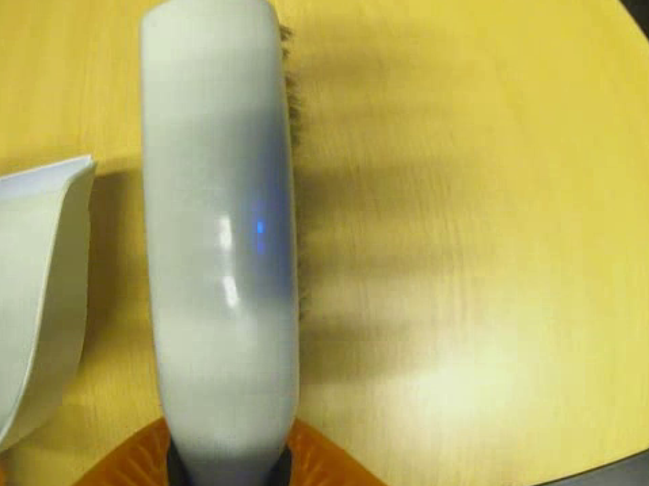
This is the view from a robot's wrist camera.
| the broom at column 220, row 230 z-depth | 0.092 m |
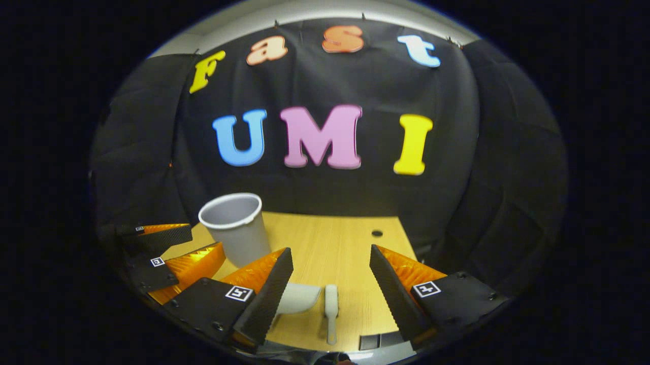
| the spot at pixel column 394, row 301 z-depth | 0.075 m |
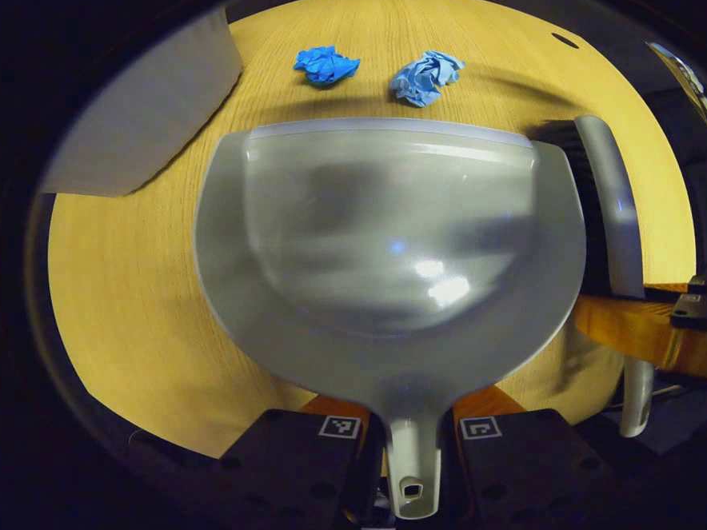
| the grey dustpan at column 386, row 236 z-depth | 0.133 m |
